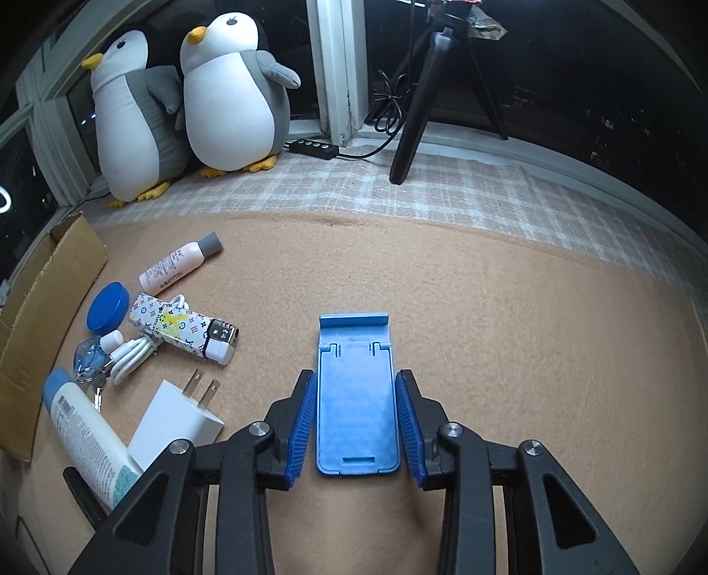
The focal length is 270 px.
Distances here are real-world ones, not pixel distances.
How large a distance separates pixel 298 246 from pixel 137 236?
0.205 m

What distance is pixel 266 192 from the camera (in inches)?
9.43

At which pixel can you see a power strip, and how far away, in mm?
(314,148), 274 mm

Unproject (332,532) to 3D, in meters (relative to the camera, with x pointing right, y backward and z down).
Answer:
(-0.010, -0.088, 0.097)

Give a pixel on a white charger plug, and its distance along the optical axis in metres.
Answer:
[177,425], 0.096 metres

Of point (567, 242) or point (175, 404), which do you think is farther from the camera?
point (567, 242)

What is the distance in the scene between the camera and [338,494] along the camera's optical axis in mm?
99

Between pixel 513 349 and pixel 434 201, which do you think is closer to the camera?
pixel 513 349

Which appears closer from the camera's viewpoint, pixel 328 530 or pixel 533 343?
pixel 328 530

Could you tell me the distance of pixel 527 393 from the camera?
4.66 inches

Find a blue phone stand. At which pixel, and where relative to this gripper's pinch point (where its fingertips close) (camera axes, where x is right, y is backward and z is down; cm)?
[356, 398], offset (0.0, 1.3, 0.4)

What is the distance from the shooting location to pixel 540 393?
0.384ft

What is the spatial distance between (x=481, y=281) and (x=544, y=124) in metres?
0.300

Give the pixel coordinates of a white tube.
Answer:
[89,434]

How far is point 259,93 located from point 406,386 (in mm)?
293

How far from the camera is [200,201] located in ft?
0.811

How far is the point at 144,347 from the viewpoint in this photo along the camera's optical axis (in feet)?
0.435

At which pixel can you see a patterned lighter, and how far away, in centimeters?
(186, 330), 13.4 centimeters

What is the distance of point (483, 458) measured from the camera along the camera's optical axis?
6.1 cm

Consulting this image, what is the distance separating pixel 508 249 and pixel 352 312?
0.414 ft

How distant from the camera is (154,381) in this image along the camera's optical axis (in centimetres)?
13.1

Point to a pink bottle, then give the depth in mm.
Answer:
(177,266), 167 mm

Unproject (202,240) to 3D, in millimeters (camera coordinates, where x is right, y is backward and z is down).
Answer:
(-114, -177, -50)
